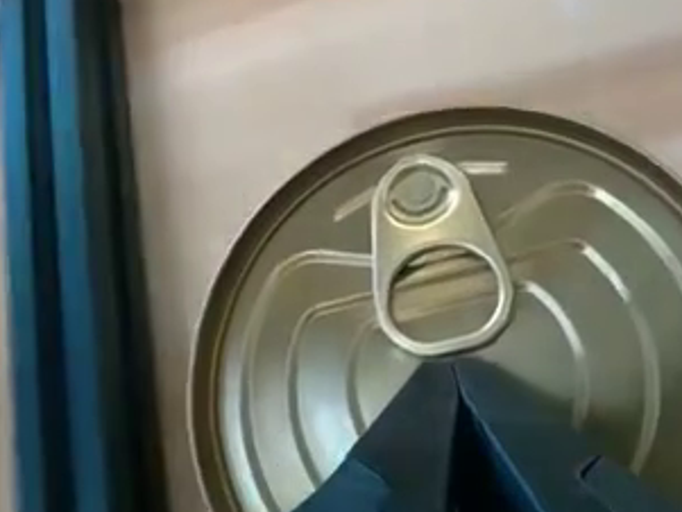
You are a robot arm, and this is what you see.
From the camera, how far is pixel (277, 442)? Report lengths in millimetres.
103 millimetres
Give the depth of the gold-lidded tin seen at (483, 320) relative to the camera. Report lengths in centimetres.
9.6 centimetres
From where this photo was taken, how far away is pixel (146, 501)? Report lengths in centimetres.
12.5 centimetres
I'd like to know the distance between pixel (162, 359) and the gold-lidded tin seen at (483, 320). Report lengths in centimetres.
6.7 centimetres
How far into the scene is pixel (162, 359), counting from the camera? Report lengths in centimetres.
13.8 centimetres
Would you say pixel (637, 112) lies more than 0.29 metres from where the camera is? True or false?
false
